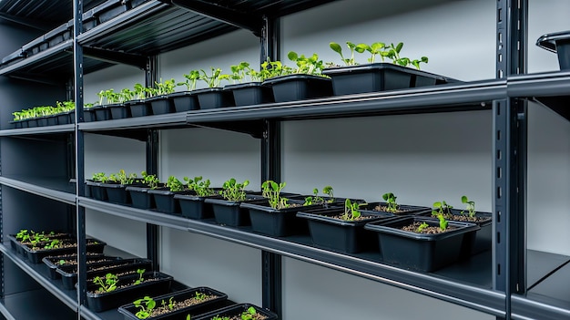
Width-wise, the vertical shelf support at column 273, row 175 comes in at 0.05 metres.
Of the cluster of green sprouts at column 377, row 51 and the vertical shelf support at column 273, row 175, the one farther from the camera is the vertical shelf support.
The scene depth at the black plant container at column 378, row 78 is 1.23 metres.
